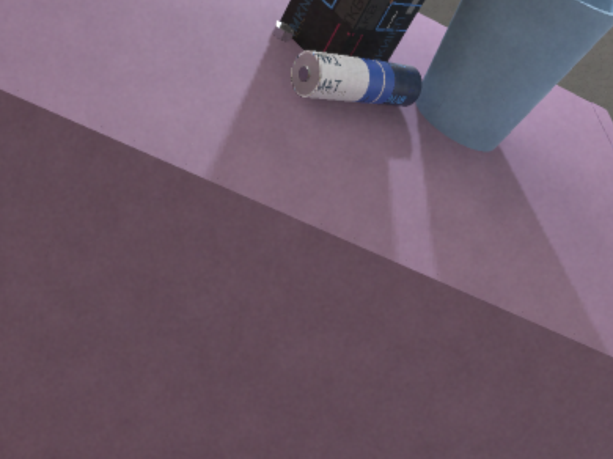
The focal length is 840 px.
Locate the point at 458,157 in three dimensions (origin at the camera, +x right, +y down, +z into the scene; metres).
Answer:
(0.076, -0.036, 0.423)

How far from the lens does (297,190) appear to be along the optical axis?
328 mm

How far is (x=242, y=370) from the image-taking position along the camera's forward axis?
1.179 feet

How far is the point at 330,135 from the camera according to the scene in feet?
1.23

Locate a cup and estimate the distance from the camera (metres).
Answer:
[511, 40], 0.398 metres

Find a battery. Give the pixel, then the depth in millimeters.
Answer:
(354, 79), 392 millimeters

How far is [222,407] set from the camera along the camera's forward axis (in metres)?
0.37

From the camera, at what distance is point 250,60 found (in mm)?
394

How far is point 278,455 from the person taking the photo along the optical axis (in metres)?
0.39

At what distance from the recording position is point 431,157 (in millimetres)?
408

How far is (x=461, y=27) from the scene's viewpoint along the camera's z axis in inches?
16.38

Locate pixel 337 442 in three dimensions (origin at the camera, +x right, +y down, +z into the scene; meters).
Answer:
(0.014, 0.099, 0.384)
